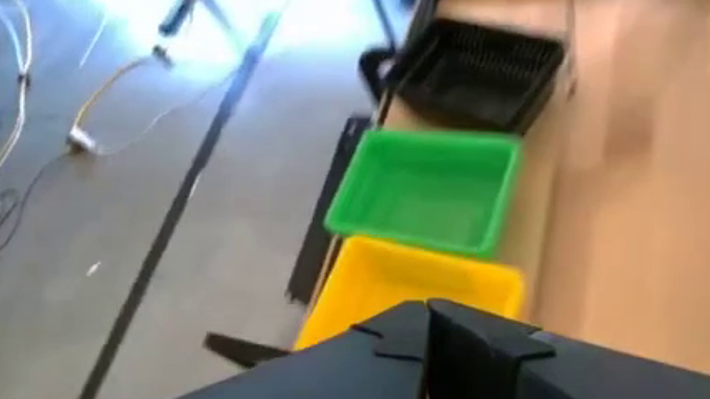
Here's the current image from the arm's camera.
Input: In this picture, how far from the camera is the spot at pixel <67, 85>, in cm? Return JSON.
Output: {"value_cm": 274.8}
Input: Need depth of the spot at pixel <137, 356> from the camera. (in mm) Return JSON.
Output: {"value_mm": 1618}
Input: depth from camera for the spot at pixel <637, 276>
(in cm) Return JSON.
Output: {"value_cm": 47.7}
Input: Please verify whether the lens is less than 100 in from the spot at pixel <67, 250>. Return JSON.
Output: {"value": true}
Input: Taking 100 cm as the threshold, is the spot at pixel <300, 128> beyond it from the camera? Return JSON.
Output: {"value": true}
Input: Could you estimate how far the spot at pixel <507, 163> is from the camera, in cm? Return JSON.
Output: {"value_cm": 49.1}
